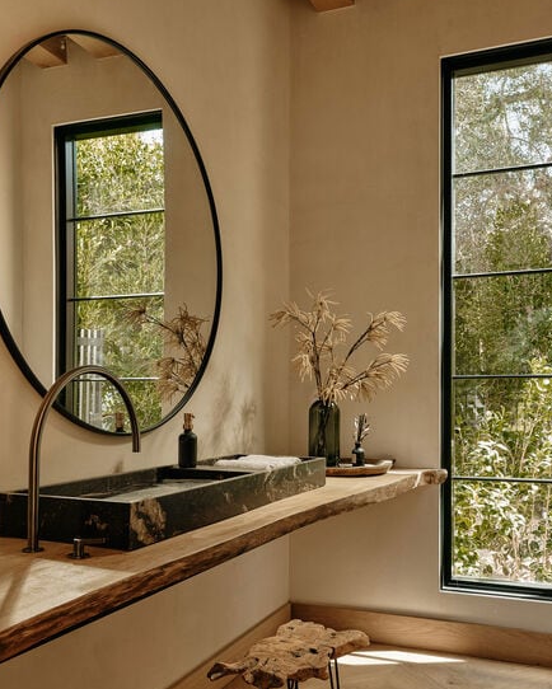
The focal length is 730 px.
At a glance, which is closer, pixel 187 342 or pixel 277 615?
pixel 187 342

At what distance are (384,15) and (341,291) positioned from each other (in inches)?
47.9

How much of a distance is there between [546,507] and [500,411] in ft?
1.41

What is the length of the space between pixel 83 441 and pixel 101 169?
776 millimetres

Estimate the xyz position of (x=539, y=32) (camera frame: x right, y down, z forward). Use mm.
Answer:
(1065, -1257, 2992)

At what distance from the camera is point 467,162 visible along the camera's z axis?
3.14 m

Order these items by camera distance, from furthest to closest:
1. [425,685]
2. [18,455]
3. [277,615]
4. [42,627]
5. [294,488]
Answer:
[277,615] > [425,685] > [294,488] > [18,455] > [42,627]

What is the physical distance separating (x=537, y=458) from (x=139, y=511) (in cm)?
199

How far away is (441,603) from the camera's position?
298cm

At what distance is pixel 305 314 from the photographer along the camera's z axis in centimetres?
329

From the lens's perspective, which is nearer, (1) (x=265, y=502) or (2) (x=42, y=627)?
(2) (x=42, y=627)

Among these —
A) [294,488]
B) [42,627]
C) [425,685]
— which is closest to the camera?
[42,627]

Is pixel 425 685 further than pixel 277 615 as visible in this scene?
No

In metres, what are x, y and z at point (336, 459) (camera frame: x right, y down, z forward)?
(0.24, 0.45, 2.83)

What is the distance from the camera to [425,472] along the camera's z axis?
2.88m

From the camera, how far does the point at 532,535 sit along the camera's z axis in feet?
9.55

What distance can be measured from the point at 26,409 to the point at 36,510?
1.48 feet

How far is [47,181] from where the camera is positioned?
77.1 inches

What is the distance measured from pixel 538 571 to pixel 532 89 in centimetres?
197

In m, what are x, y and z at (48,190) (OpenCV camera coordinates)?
(-0.60, -0.40, 1.96)

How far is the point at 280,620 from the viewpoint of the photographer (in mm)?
3148

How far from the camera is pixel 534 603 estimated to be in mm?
2828

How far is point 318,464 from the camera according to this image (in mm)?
2370
